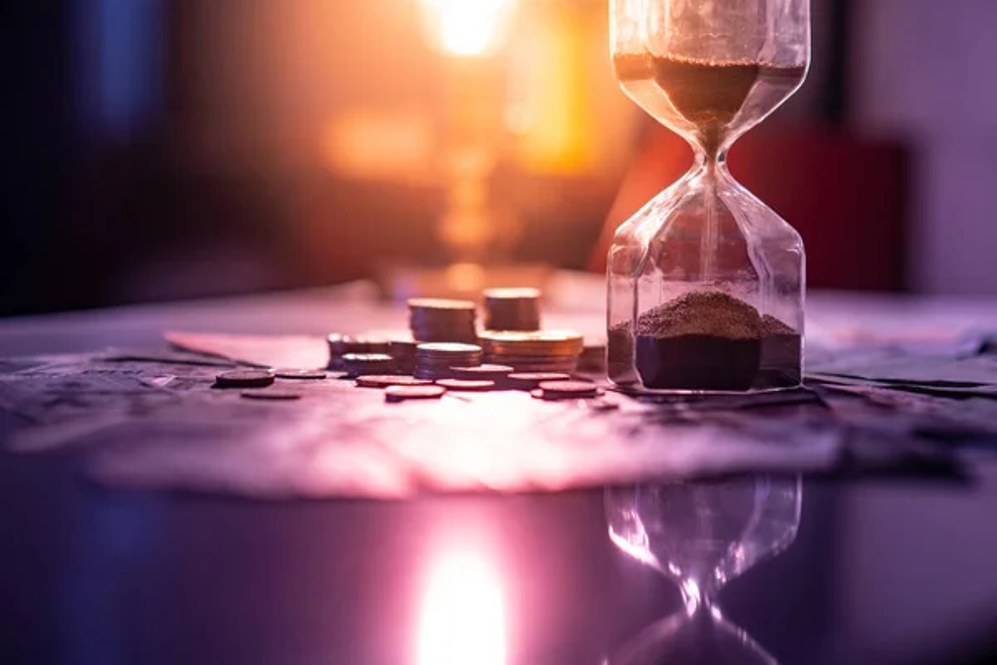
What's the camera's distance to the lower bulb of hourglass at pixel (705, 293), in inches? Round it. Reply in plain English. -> Seen from the camera, the lower bulb of hourglass at pixel (705, 293) lies at a depth of 27 in.
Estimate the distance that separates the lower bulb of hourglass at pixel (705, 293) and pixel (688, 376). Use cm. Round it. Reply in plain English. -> The Euclidean distance from the lower bulb of hourglass at pixel (705, 293) to pixel (688, 376) measures 3 cm.
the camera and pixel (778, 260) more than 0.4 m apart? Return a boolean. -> True
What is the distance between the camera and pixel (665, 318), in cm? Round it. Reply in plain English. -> Pixel (665, 318) sits 68 cm from the camera.
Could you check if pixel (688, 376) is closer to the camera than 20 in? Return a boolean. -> False
